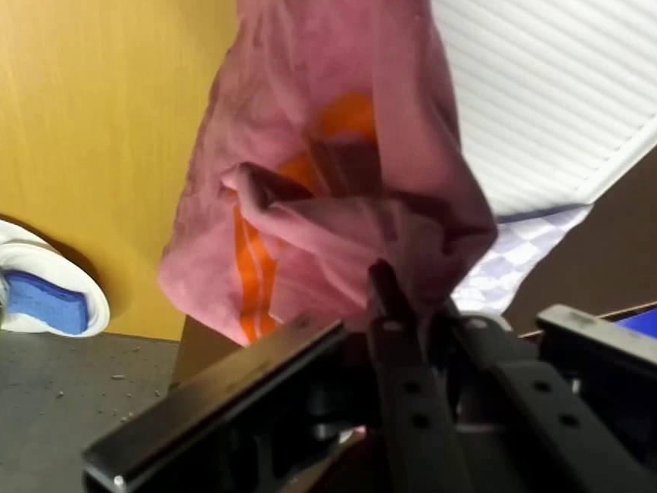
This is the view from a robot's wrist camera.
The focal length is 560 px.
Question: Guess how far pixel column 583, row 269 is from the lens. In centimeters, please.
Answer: 38.7 cm.

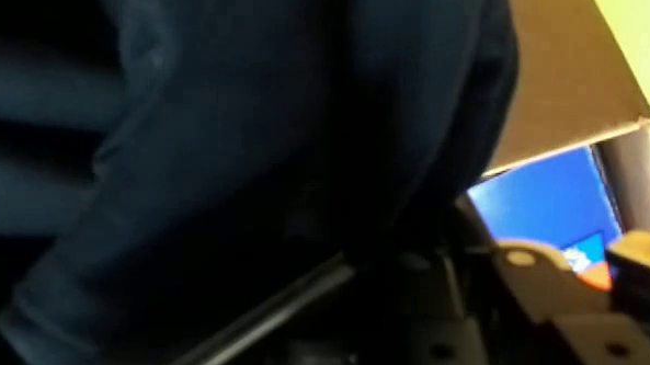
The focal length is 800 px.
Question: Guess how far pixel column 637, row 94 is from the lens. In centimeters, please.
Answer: 34.7 cm.

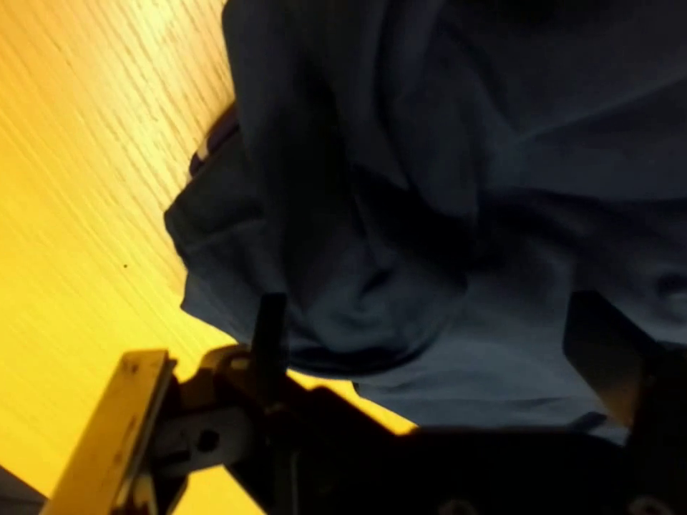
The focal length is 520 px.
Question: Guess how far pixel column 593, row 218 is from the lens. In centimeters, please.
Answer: 15.6 cm.

